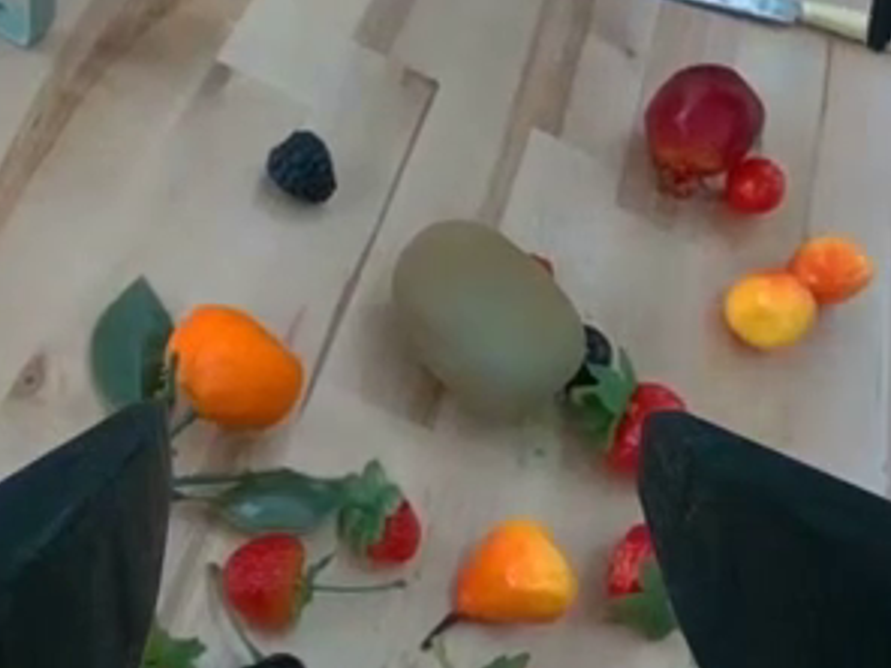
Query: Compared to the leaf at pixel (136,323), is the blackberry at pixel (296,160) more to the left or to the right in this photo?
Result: right
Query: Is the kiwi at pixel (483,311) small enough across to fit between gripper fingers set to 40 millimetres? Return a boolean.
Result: False
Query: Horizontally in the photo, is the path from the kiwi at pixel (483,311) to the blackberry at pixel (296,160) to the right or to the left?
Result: left
